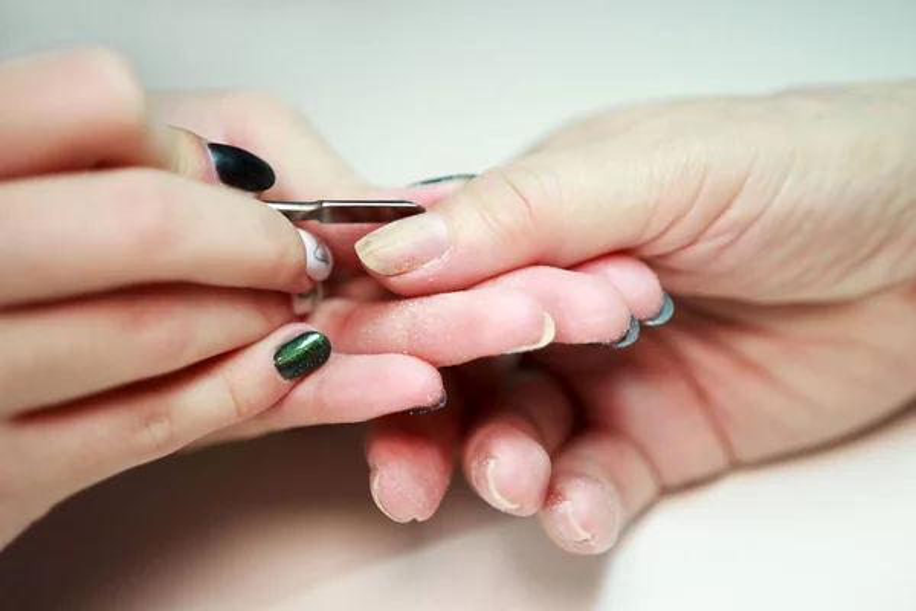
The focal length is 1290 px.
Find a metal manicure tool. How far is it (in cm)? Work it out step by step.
Location: (347, 211)
Edges: (264, 202), (425, 210)
Span in pixels = sqrt((425 - 264)^2 + (210 - 202)^2) = 161 px
True span: about 2.7 cm
Distance from the camera = focal length * true span / span in pixels = 1290 * 2.7 / 161 = 21.6 cm
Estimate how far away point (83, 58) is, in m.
0.174
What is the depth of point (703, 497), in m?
0.250
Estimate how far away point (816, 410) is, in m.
0.255
